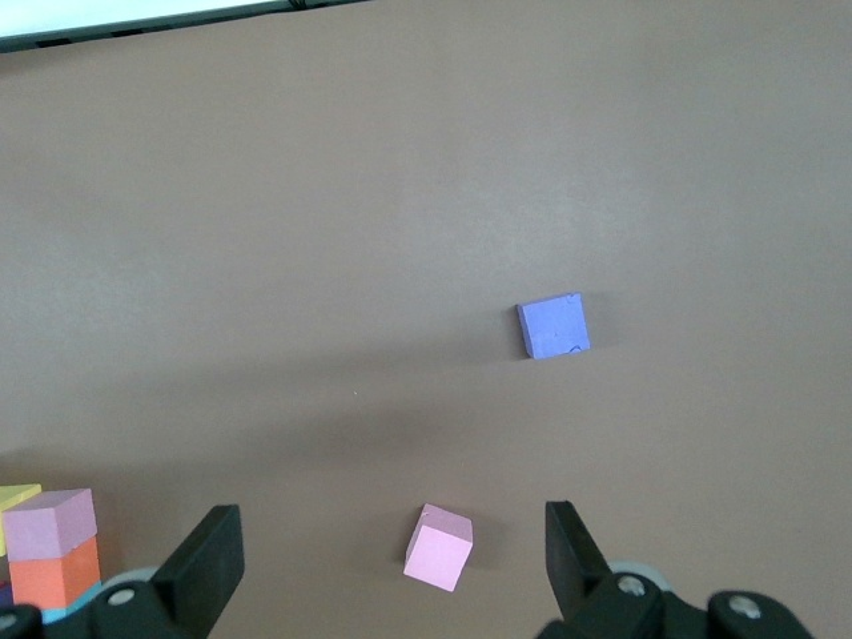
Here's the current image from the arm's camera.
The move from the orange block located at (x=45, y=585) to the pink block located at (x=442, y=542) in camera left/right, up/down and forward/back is 0.456 m right, 0.063 m up and 0.030 m back.
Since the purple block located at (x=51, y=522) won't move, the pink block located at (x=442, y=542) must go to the left in the image to meet it.
